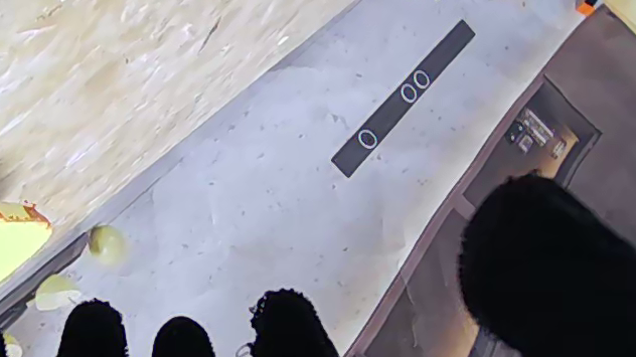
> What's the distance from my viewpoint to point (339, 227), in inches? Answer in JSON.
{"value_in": 28.6}
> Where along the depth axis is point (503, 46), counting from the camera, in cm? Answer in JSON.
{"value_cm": 102.6}
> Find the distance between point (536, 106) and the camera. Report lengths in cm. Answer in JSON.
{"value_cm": 100.0}
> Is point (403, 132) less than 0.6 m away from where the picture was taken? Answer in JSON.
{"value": false}
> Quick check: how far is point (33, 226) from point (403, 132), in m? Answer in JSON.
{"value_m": 0.653}
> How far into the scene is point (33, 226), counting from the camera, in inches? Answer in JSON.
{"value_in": 9.8}
